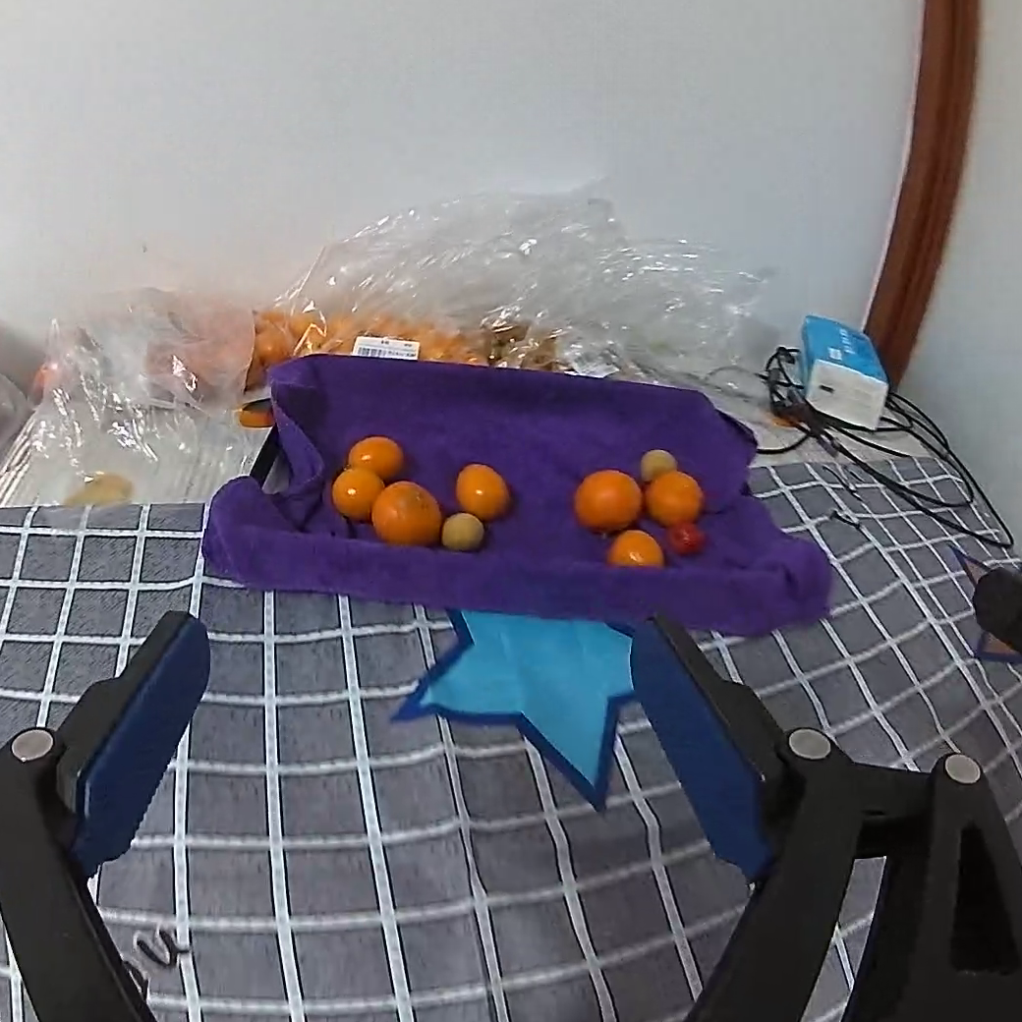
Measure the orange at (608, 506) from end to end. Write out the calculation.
True size: about 3.8 cm
Edges: (608, 470), (608, 532)
Size in the image = 532 - 470 = 62 px
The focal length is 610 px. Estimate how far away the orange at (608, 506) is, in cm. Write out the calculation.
Depth = focal length * true size / size in the image = 610 * 3.8 / 62 = 37.4 cm
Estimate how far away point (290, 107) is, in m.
0.468
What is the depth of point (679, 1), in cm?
41.3
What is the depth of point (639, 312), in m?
0.525
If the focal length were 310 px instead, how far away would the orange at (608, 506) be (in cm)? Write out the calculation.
Depth = focal length * true size / size in the image = 310 * 3.8 / 62 = 19.0 cm
